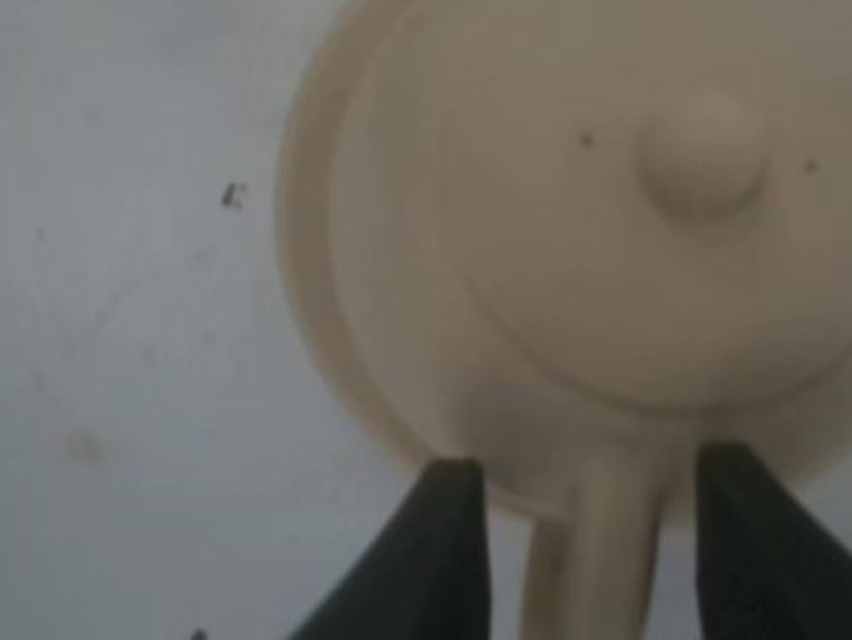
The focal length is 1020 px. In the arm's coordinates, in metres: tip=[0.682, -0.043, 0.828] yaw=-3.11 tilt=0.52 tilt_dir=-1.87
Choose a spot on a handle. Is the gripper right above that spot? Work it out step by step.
Handle: pixel (591, 564)
Spot straight below the gripper: (553, 485)
Gap right in the image: about 0.005 m
Gap up in the image: about -0.009 m
Image right, in the arm's axes = (cos(yaw), sin(yaw)) = (cos(-3.11), sin(-3.11)) = (-1.000, -0.032)
Image up, in the arm's axes = (-sin(yaw), cos(yaw)) = (0.032, -1.000)
Move = gap right * image right + gap up * image up = 0.005 * (-1.000, -0.032) + (-0.009) * (0.032, -1.000) = (-0.005, 0.009) m
New position = tip + move = (0.682, -0.043) + (-0.005, 0.009) = (0.677, -0.034) m
Length of the move = sqrt((-0.005)^2 + 0.009^2) = 0.010 m
Lined up (within 0.02 m)? 0.010 < 0.02, so yes
